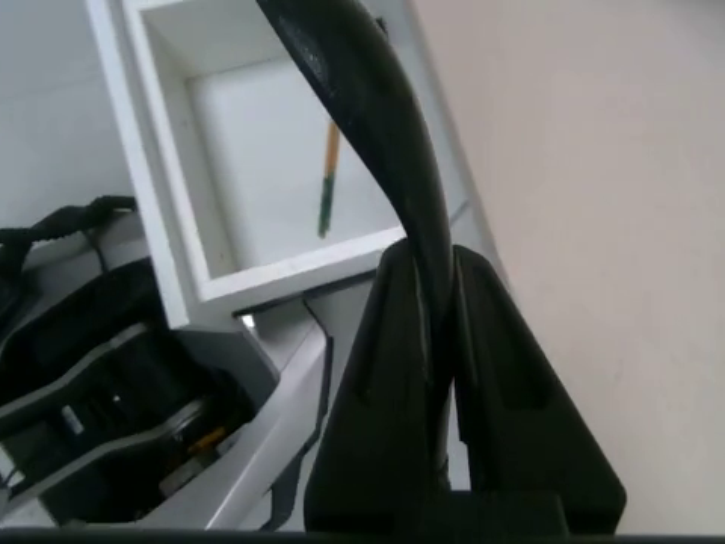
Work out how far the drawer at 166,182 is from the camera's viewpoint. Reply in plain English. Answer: The depth of the drawer at 166,182 is 51.1 centimeters.
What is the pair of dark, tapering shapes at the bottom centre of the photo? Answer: The gripper's fingers
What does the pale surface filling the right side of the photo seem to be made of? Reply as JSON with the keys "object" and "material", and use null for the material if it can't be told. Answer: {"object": "pale surface on the right", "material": null}
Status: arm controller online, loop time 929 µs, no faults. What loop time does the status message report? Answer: 929 µs
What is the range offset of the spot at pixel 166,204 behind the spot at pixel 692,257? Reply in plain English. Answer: The spot at pixel 166,204 is farther from the camera than the spot at pixel 692,257 by 25.6 centimeters.
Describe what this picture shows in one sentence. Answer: A dark gripper holds a long, curved black object near an open white drawer or tray with a thin stick-like item in it, with dark equipment at the lower left and a plain pale surface on the right.
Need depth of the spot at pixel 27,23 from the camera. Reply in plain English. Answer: The spot at pixel 27,23 sits 112.0 centimeters from the camera.
